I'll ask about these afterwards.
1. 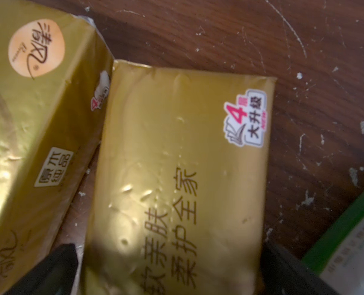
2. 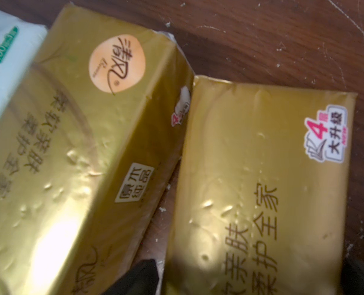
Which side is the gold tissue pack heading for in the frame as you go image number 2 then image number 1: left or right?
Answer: Left.
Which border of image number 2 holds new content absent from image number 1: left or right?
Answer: Left.
